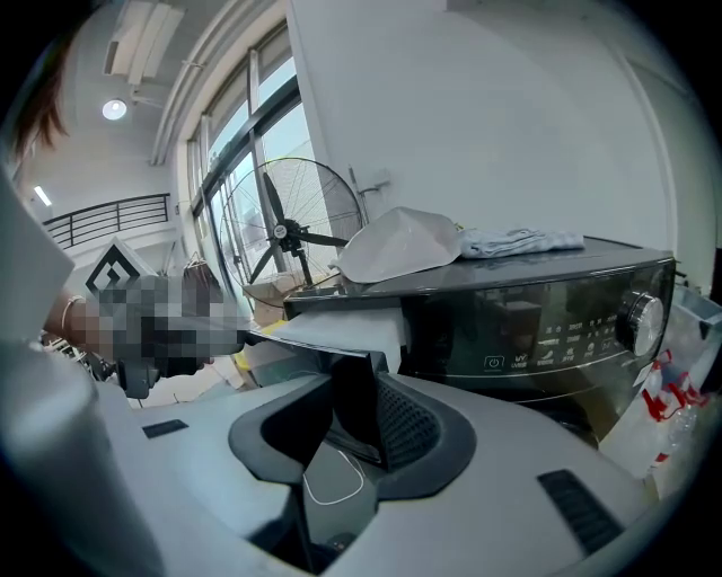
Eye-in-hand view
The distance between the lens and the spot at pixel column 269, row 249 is 31.5 inches.
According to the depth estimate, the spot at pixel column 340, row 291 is 9.4 inches from the camera.
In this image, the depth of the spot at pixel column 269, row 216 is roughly 62.2 inches.
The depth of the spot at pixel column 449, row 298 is 5.5 inches.
